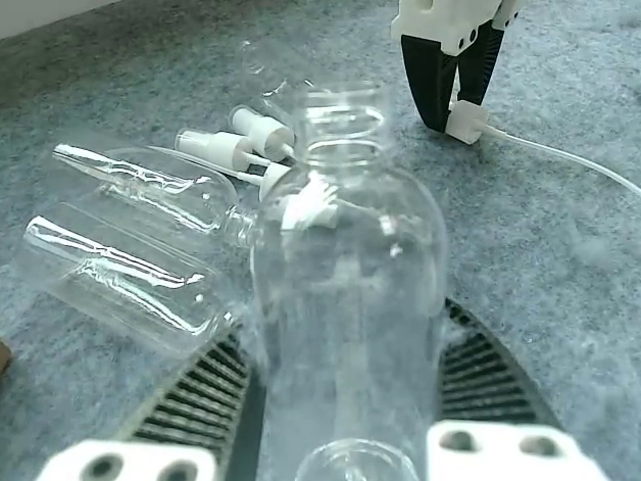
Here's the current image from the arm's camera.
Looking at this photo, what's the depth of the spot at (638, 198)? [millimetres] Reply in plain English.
That's 256 millimetres.
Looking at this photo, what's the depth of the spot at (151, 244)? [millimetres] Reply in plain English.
That's 239 millimetres.
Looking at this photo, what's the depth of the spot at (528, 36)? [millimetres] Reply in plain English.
That's 363 millimetres.
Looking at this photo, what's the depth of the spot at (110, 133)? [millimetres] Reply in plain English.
That's 295 millimetres.
